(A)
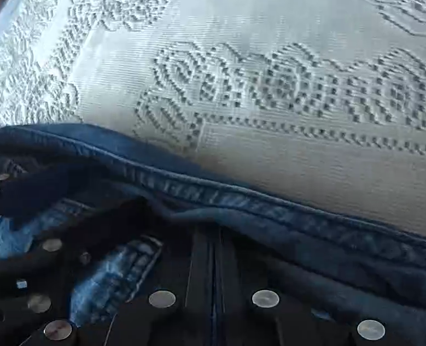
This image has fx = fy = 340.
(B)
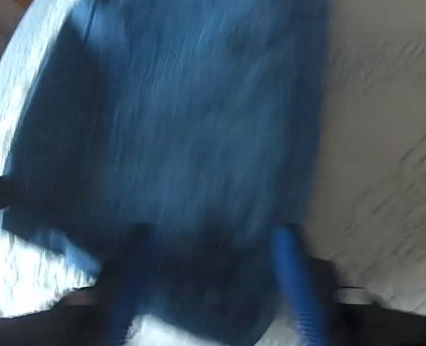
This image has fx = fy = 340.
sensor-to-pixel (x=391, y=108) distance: 0.156 m
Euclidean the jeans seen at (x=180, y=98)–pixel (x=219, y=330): 0.128 m
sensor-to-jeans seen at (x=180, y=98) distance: 0.193 m
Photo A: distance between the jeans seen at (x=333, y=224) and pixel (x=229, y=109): 0.071 m
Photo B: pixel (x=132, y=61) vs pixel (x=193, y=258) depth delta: 0.065 m
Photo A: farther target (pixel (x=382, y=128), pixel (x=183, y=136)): Pixel (x=183, y=136)
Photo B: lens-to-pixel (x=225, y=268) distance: 0.149 m
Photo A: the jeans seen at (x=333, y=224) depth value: 0.098 m
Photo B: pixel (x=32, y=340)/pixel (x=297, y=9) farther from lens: Pixel (x=297, y=9)
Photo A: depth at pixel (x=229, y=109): 0.145 m
